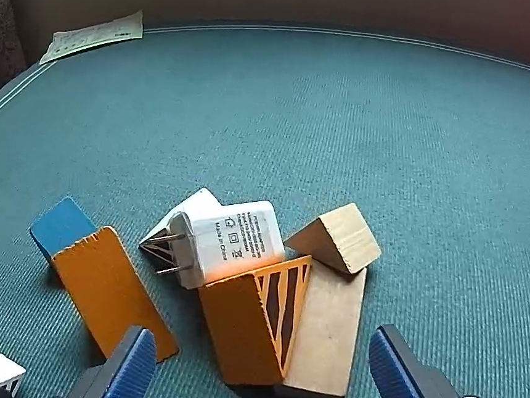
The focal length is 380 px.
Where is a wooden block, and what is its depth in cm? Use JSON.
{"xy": [339, 239], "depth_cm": 15.7}
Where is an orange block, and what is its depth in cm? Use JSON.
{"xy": [103, 284], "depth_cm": 14.0}
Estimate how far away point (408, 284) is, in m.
0.167
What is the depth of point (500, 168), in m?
0.224
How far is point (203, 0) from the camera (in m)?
0.461
